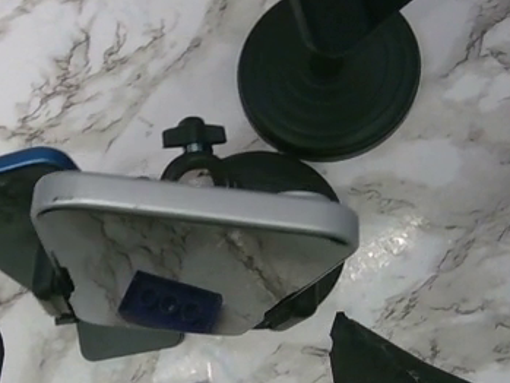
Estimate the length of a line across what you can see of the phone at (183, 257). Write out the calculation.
Real size ≈ 7.0 cm
Edges: (43, 244), (330, 271)
Size in pixels = √((330 − 43)² + (271 − 244)²) = 288 px
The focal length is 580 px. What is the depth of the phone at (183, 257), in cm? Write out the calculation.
Distance = focal length × real size / size in pixels = 580 × 7.0 / 288 = 14.1 cm
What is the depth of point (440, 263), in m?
0.345
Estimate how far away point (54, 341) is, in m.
0.395
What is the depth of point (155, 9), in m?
0.400
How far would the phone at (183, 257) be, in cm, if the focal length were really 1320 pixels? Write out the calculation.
Distance = focal length × real size / size in pixels = 1320 × 7.0 / 288 = 32.1 cm
